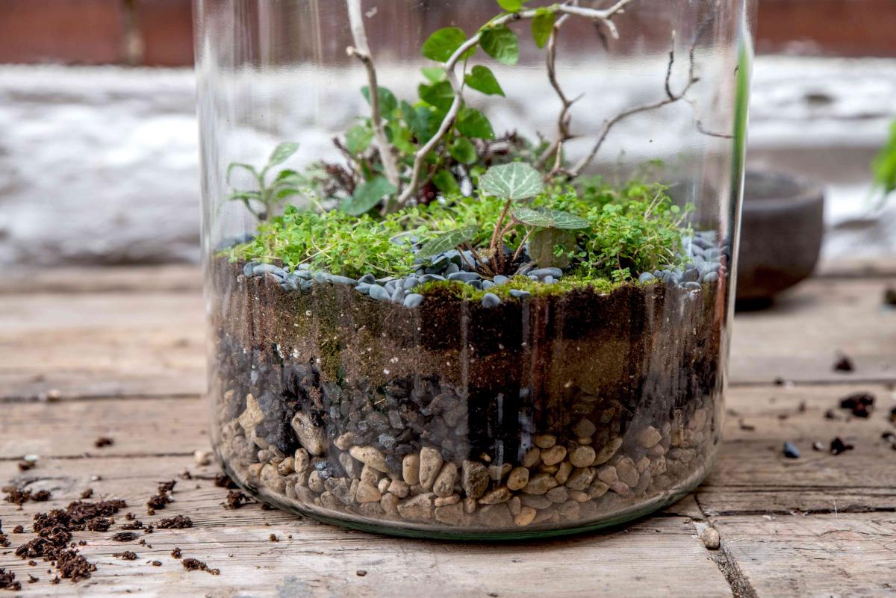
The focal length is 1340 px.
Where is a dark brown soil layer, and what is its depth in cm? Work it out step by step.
Location: (461, 381)
Edge pixels: (214, 389), (720, 381)
Size in pixels = sqrt((720 - 214)^2 + (389 - 381)^2) = 506 px
Actual size: about 16.7 cm
Distance from the camera = focal length * actual size / size in pixels = 1340 * 16.7 / 506 = 44.2 cm
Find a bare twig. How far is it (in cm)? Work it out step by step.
Location: (645, 107)
Edge pixels: (568, 175), (700, 30)
Size in pixels = sqrt((700 - 568)^2 + (175 - 30)^2) = 196 px
Actual size: about 7.4 cm
Distance from the camera = focal length * actual size / size in pixels = 1340 * 7.4 / 196 = 50.6 cm
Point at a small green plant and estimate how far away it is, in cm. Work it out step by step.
Location: (265, 190)
Edge pixels: (243, 203), (297, 148)
Size in pixels = sqrt((297 - 243)^2 + (203 - 148)^2) = 77 px
Actual size: about 2.9 cm
Distance from the camera = focal length * actual size / size in pixels = 1340 * 2.9 / 77 = 50.5 cm
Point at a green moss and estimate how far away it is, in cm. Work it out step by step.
Location: (390, 239)
Edge pixels: (232, 250), (680, 228)
Size in pixels = sqrt((680 - 232)^2 + (250 - 228)^2) = 449 px
Actual size: about 15.5 cm
Distance from the camera = focal length * actual size / size in pixels = 1340 * 15.5 / 449 = 46.3 cm
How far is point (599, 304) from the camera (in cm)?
43.6
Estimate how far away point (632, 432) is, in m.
0.450
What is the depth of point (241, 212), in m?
0.494
